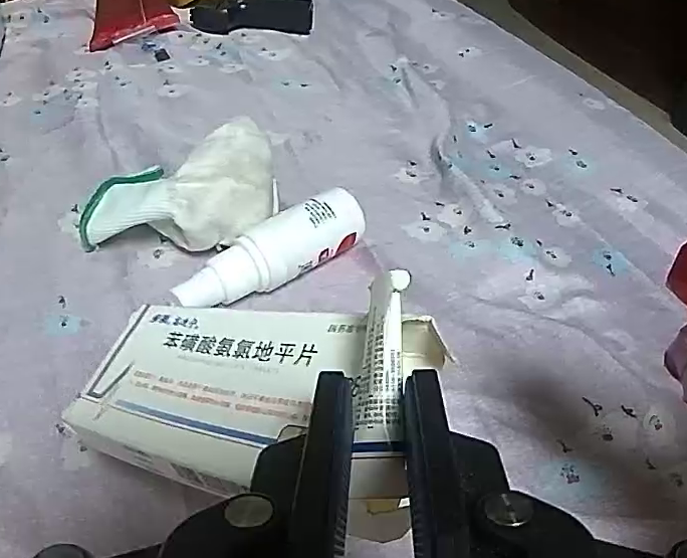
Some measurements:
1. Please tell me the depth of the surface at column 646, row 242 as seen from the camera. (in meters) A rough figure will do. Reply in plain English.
From the look of it, the surface at column 646, row 242 is 0.31 metres from the camera.
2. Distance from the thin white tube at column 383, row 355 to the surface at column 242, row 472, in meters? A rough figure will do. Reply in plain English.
Taking depth into account, the surface at column 242, row 472 and the thin white tube at column 383, row 355 are 0.05 metres apart.
